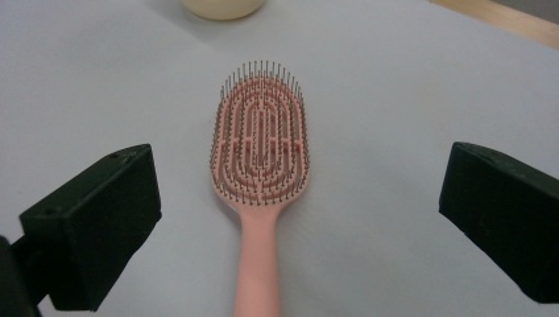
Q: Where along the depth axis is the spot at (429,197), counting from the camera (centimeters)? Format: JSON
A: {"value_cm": 21.1}
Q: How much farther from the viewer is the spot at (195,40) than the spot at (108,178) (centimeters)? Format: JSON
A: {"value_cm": 23.4}
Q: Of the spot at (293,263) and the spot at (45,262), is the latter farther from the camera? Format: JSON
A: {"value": false}
